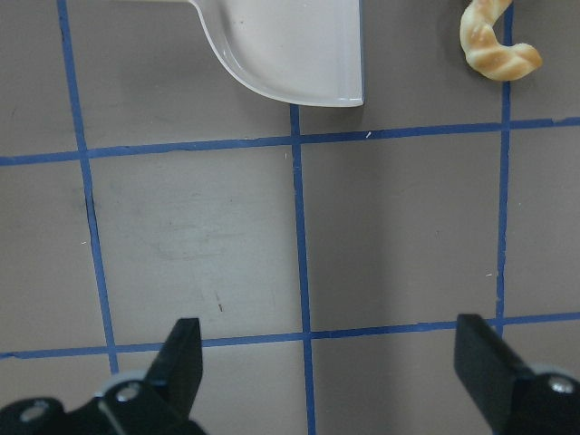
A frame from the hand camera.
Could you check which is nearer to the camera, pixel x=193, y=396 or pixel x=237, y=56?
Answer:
pixel x=193, y=396
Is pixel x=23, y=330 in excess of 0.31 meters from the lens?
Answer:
Yes.
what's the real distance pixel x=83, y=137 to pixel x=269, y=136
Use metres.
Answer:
0.206
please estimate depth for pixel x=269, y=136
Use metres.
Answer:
0.476
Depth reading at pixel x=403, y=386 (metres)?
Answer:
0.535
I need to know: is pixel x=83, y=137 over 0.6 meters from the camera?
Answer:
No.
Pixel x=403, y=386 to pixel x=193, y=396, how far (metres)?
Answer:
0.464
